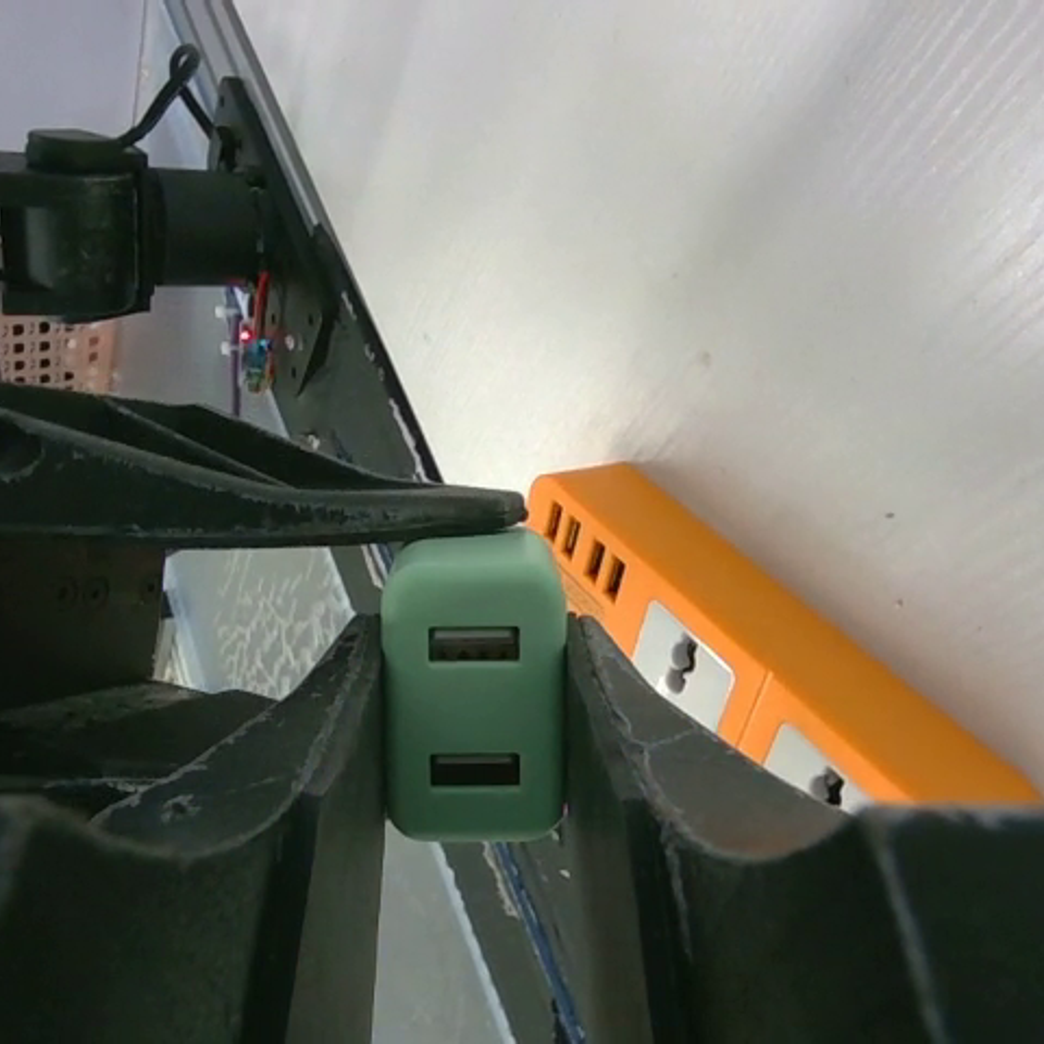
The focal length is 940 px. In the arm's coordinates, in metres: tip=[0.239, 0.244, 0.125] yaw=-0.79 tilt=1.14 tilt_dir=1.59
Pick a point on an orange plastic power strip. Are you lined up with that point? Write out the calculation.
Orange plastic power strip: at (744, 657)
Where the gripper would land if lowered straight down: (923, 540)
Offset right in the image ≈ -0.024 m
Offset up in the image ≈ -0.030 m
Image right, in the arm's axes = (cos(yaw), sin(yaw)) = (cos(-0.79), sin(-0.79)) = (0.704, -0.710)
Image up, in the arm's axes = (-sin(yaw), cos(yaw)) = (0.710, 0.704)
Move = offset right × image right + offset up × image up = -0.024 × (0.704, -0.710) + (-0.030) × (0.710, 0.704) = (-0.038, -0.004) m
Target = tip + move = (0.239, 0.244) + (-0.038, -0.004) = (0.201, 0.240) m
Length of the move = √((-0.038)² + (-0.004)²) = 0.038 m
Lined up (within 0.02 m)? 0.038 ≥ 0.02, so no
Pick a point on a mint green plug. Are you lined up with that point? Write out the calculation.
Mint green plug: at (475, 607)
Where the gripper would land if lowered straight down: (923, 540)
Offset right in the image ≈ 0.017 m (measured parallel to the ground, though from here the point appears left of the landing spot)
Offset up in the image ≈ 0.010 m (measured parallel to the ground, though from here the point appears below the landing spot)
Image right, in the arm's axes = (cos(yaw), sin(yaw)) = (cos(-0.79), sin(-0.79)) = (0.704, -0.710)
Image up, in the arm's axes = (-sin(yaw), cos(yaw)) = (0.710, 0.704)
Move = offset right × image right + offset up × image up = 0.017 × (0.704, -0.710) + 0.010 × (0.710, 0.704) = (0.019, -0.005) m
Target = tip + move = (0.239, 0.244) + (0.019, -0.005) = (0.258, 0.239) m
Length of the move = √(0.019² + (-0.005)²) = 0.01965 m
Lined up (within 0.02 m)? 0.01965 < 0.02, so yes
